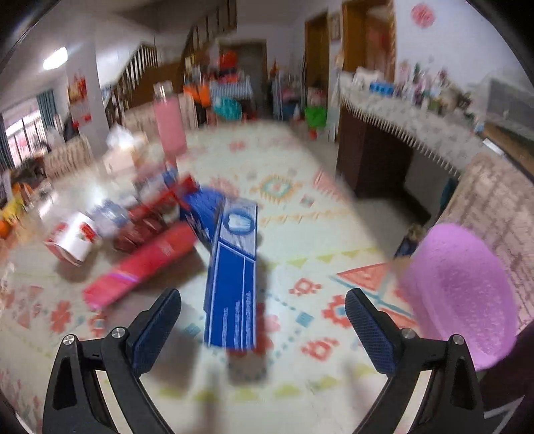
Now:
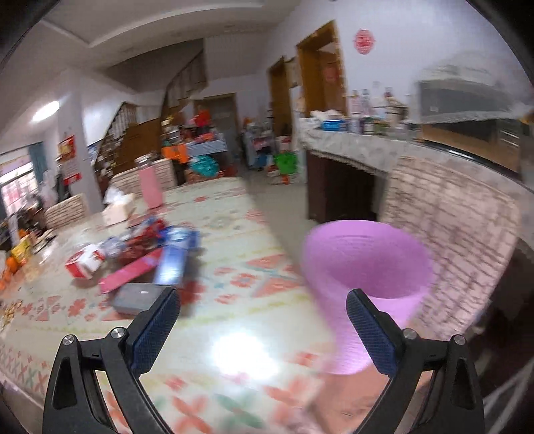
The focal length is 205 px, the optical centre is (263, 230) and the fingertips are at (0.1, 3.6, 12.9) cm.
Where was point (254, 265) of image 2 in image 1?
[351, 280]
